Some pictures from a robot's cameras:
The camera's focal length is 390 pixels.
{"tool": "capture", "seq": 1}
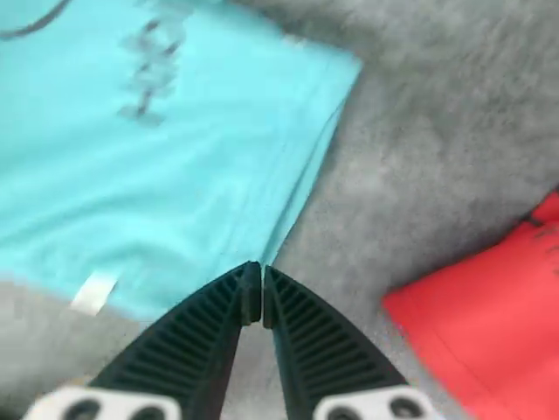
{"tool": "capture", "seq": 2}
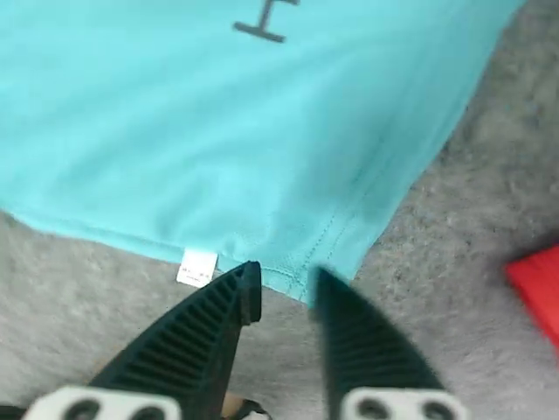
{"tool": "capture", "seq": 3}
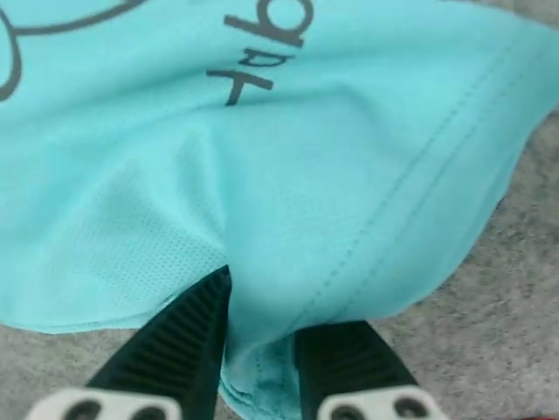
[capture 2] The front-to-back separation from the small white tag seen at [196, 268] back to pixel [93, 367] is 30 mm.
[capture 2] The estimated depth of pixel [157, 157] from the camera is 174 mm.
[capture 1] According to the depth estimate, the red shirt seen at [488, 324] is 205 mm from the camera.
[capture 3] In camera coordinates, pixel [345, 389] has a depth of 80 mm.
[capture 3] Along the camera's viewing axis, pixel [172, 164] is 128 mm out.
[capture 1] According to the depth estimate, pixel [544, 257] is 186 mm from the camera.
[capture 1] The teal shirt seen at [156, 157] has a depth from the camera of 181 mm.
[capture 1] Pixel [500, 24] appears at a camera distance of 166 mm.
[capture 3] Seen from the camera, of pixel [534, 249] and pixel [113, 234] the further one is pixel [534, 249].
